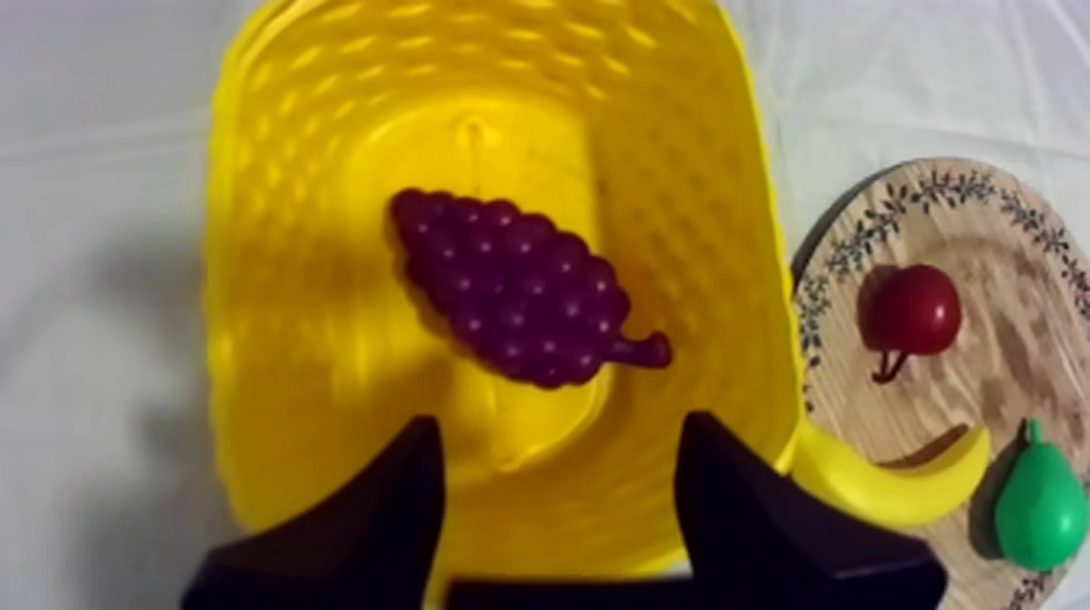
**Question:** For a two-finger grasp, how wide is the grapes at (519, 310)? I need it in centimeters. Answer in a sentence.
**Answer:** The breadth of the grapes at (519, 310) is about 6.6 cm.

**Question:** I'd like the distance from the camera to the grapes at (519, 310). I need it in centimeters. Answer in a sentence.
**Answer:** Along the camera's viewing axis, the grapes at (519, 310) is 25.1 cm out.

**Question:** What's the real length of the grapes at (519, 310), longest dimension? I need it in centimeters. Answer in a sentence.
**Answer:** The estimated length of the grapes at (519, 310) is 11.7 cm.

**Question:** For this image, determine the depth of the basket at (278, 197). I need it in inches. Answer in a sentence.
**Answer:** The camera is separated from the basket at (278, 197) by 9.1 in.

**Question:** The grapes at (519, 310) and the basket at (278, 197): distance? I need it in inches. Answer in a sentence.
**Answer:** The actual distance between the grapes at (519, 310) and the basket at (278, 197) is close to 4.2 in.

